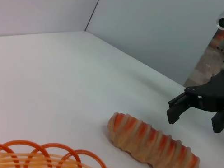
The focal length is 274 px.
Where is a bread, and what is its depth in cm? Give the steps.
Position in the image: (153, 143)
Edge pixels: (144, 163), (161, 131)
Apparent size = sqrt((161 - 144)^2 + (163 - 131)^2) = 36 px
Physical size: about 4.7 cm
Depth = focal length * physical size / apparent size = 274 * 4.7 / 36 = 35.8 cm
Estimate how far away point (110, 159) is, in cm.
34.5
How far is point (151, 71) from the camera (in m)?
0.771
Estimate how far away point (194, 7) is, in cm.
76.8
